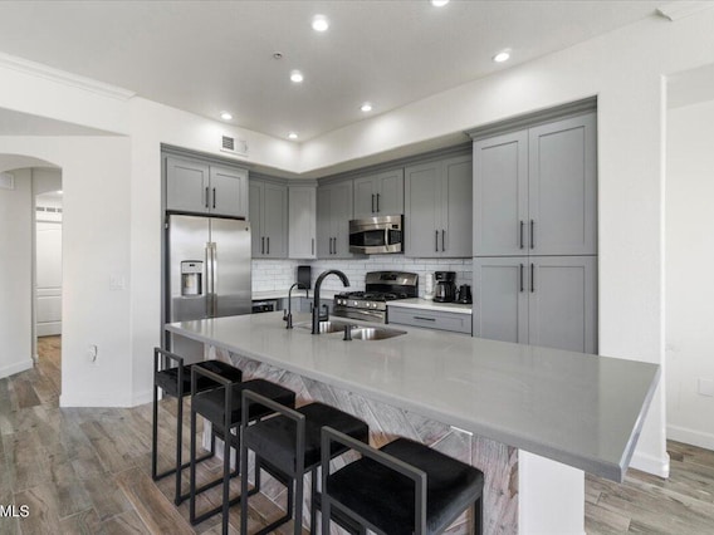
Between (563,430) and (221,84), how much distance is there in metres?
3.43

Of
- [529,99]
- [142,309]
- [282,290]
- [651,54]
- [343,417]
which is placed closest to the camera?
[343,417]

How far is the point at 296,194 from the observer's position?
5042 millimetres

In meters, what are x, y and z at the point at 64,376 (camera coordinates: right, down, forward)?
(-2.69, 1.00, 3.34)

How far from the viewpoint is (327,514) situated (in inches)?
44.2

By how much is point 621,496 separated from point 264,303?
12.0ft

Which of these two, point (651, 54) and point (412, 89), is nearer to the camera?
point (651, 54)

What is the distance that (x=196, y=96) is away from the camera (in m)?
3.39

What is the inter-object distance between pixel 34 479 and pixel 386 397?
96.4 inches

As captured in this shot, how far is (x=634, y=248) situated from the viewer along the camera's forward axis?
250cm

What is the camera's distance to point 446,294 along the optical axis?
12.8ft

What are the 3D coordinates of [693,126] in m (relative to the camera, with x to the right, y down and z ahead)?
(2.42, -1.02, 2.83)

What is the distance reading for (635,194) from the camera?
2.49 m

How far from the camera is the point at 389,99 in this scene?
3.53m

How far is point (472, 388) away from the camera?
1.20m

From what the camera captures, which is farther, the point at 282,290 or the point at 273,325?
the point at 282,290

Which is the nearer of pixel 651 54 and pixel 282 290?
pixel 651 54

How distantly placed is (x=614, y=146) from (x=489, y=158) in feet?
2.89

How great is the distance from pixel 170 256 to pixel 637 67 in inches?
156

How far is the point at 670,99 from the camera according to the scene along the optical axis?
2737 mm

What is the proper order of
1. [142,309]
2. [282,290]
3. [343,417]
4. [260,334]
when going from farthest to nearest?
[282,290]
[142,309]
[260,334]
[343,417]

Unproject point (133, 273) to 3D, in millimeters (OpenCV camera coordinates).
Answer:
(-2056, 53, 3367)

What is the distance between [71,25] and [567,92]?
11.1 ft
